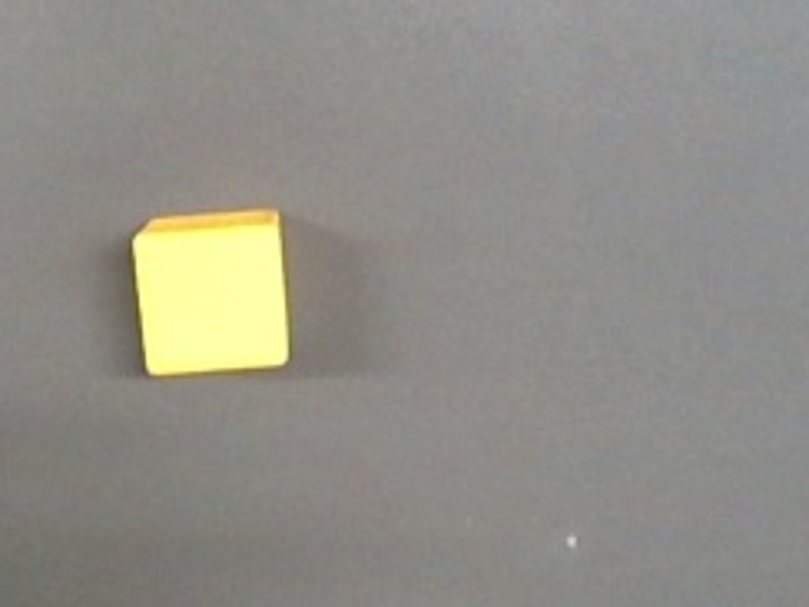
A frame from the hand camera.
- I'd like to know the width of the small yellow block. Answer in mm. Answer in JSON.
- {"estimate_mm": 49}
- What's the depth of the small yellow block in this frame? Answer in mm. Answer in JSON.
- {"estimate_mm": 444}
